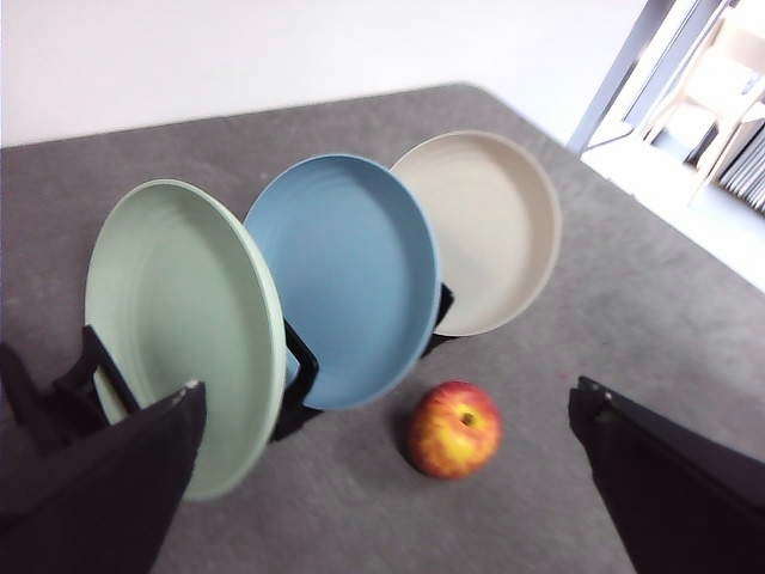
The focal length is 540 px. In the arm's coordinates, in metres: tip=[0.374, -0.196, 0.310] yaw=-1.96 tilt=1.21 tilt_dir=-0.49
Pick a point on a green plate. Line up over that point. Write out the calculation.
Green plate: pixel (185, 316)
Where the gripper would land: below the image
Offset right in the image: about -0.096 m
Offset up in the image: about 0.187 m
Image right, in the arm's axes = (cos(yaw), sin(yaw)) = (cos(-1.96), sin(-1.96)) = (-0.379, -0.925)
Image up, in the arm's axes = (-sin(yaw), cos(yaw)) = (0.925, -0.379)
Move = offset right * image right + offset up * image up = -0.096 * (-0.379, -0.925) + 0.187 * (0.925, -0.379) = (0.209, 0.018) m
New position = tip + move = (0.374, -0.196) + (0.209, 0.018) = (0.583, -0.178) m
Distance to move = sqrt(0.209^2 + 0.018^2) = 0.210 m
Lined up before the move (within 0.02 m)? 0.210 >= 0.02, so no
